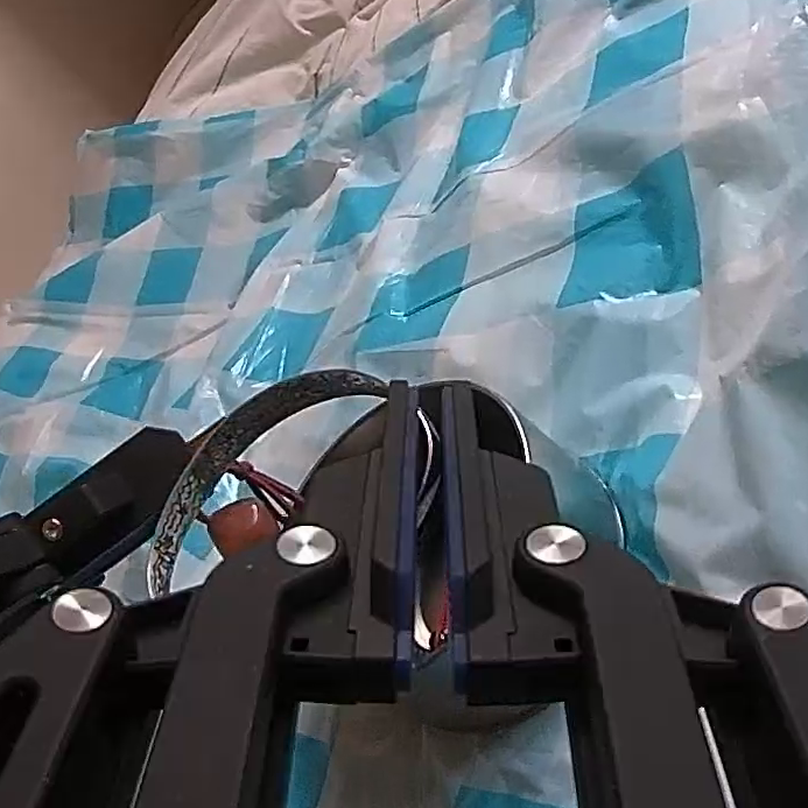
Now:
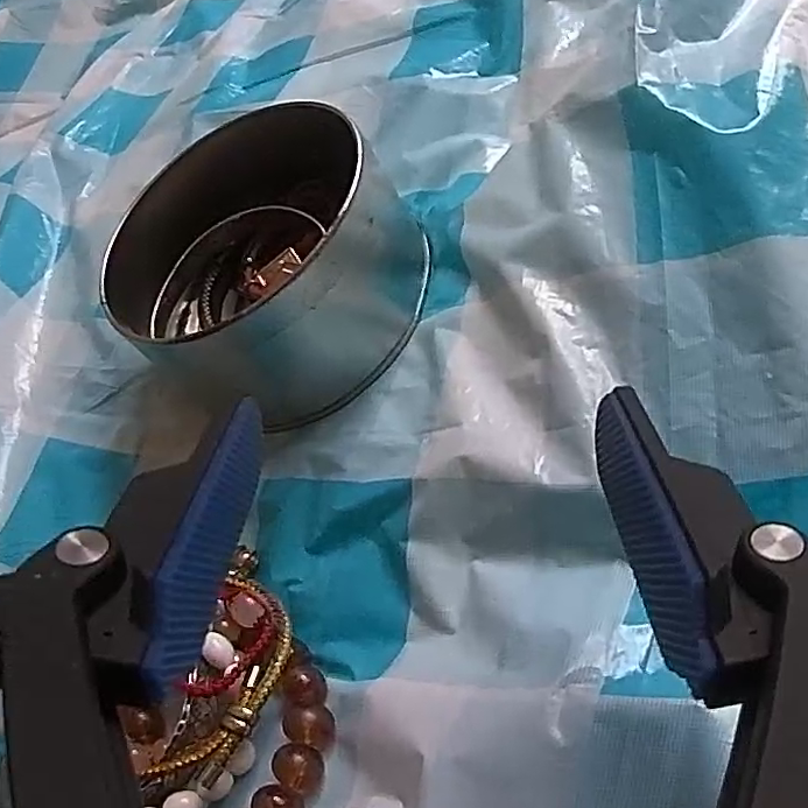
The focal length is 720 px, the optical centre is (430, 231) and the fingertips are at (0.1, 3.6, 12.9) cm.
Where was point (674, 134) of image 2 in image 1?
out of view
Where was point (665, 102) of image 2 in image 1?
out of view
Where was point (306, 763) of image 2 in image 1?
out of view
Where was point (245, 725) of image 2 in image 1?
out of view
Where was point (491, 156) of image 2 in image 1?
[682, 410]
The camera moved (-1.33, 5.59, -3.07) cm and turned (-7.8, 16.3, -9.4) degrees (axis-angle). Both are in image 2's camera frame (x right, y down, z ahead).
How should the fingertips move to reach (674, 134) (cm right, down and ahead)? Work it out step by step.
Same point in image 1: out of view, so can't triangulate
Depth by eye ≈ 18.5 cm
Right of the camera ≈ 6.6 cm
Down from the camera ≈ -2.6 cm
From the fingertips = (right, down, depth) - fingertips = (6.6, -2.6, 18.5) - (0.1, 3.6, 12.9) = (6.5, -6.2, 5.6) cm
Would closing now pinch that exact spot? no
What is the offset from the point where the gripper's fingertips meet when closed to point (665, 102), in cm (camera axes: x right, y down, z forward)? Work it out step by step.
Same point in image 1: out of view, so can't triangulate
Depth by eye ≈ 19.0 cm
Right of the camera ≈ 6.5 cm
Down from the camera ≈ -3.6 cm
From the fingertips = (right, down, depth) - fingertips = (6.5, -3.6, 19.0) - (0.1, 3.6, 12.9) = (6.4, -7.2, 6.1) cm
Would closing now pinch that exact spot? no
